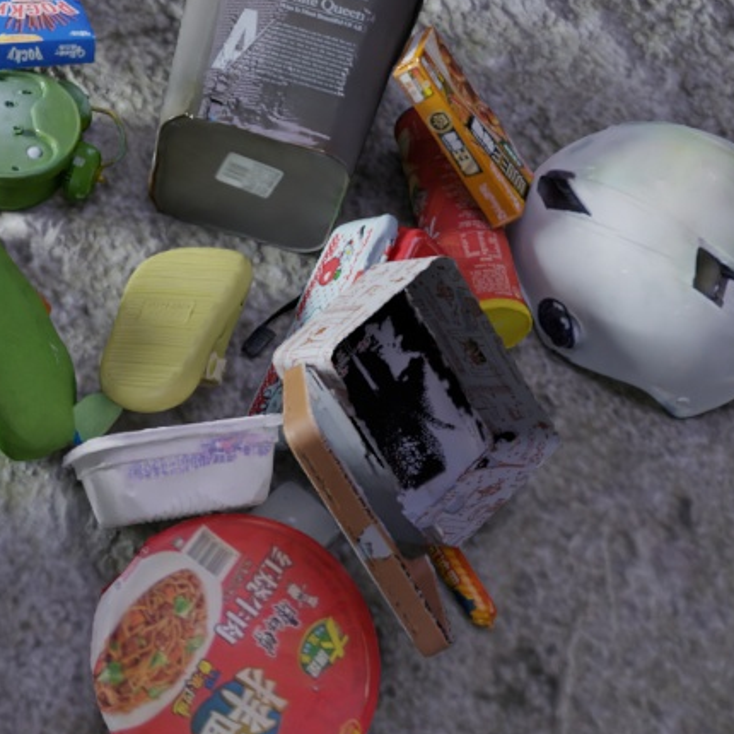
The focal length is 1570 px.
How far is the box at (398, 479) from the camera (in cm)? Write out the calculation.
Endpoints: (271, 357), (449, 638)
Real size ≈ 22.4 cm
Apparent size = sqrt((449 - 271)^2 + (638 - 357)^2) = 333 px
Depth = focal length * real size / apparent size = 1570 * 22.4 / 333 = 105.6 cm
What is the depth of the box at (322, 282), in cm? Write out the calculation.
Endpoints: (250, 412), (432, 238)
Real size ≈ 19.1 cm
Apparent size = sqrt((432 - 250)^2 + (412 - 238)^2) = 252 px
Depth = focal length * real size / apparent size = 1570 * 19.1 / 252 = 119.0 cm
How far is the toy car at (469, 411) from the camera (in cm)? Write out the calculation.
Endpoints: (459, 339), (470, 471)
Real size ≈ 10.1 cm
Apparent size = sqrt((470 - 459)^2 + (471 - 339)^2) = 132 px
Depth = focal length * real size / apparent size = 1570 * 10.1 / 132 = 120.1 cm
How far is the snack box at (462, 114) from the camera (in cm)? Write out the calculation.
Endpoints: (409, 47), (522, 212)
Real size ≈ 15.8 cm
Apparent size = sqrt((522 - 409)^2 + (212 - 47)^2) = 200 px
Depth = focal length * real size / apparent size = 1570 * 15.8 / 200 = 124.0 cm
